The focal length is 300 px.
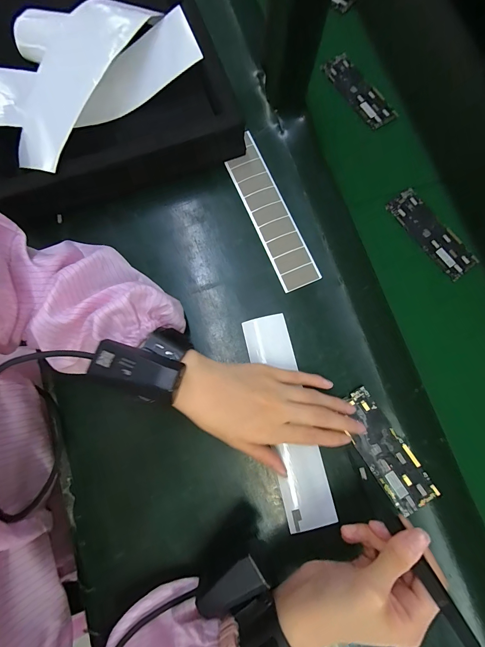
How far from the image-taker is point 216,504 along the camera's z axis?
30.2 cm

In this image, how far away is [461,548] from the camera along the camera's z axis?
28.5cm

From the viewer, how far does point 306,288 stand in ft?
1.129

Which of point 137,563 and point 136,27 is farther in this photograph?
point 136,27

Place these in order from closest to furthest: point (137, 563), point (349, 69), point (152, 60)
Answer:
1. point (137, 563)
2. point (152, 60)
3. point (349, 69)

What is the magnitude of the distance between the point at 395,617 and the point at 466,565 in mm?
128

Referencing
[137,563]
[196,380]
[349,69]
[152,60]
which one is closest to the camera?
[196,380]

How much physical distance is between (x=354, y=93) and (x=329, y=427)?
1.409ft

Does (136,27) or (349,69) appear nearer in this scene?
(136,27)

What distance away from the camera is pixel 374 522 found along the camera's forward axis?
10.17 inches

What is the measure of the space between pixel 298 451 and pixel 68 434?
0.804ft

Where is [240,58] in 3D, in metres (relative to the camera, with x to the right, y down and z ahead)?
(-0.002, -0.387, 0.435)

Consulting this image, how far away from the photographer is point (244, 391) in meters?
0.272

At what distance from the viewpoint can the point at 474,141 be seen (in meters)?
0.531

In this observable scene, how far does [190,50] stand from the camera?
0.347 m

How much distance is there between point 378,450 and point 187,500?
0.660 ft

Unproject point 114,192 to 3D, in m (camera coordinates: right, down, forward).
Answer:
(-0.158, -0.161, 0.367)

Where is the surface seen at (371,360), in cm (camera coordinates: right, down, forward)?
(14.1, 4.0, 32.7)

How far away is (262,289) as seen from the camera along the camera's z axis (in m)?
0.347

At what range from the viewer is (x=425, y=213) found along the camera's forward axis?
369 millimetres

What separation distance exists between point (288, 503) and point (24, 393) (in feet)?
0.891

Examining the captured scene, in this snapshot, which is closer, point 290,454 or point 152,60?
point 290,454

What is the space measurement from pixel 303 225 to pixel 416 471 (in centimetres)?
29.1
